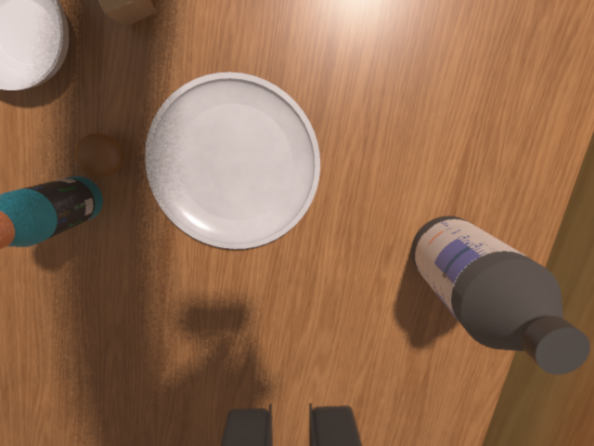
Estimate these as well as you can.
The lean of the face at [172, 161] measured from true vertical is 76 deg.
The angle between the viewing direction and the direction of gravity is 15 deg.
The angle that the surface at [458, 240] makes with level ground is 90 deg.
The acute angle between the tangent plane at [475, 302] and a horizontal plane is 59 deg.
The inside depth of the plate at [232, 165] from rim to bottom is 12 mm.
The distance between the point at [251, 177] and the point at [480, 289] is 219 mm.
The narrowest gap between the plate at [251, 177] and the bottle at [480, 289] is 111 mm.
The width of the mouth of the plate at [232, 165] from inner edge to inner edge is 152 mm.
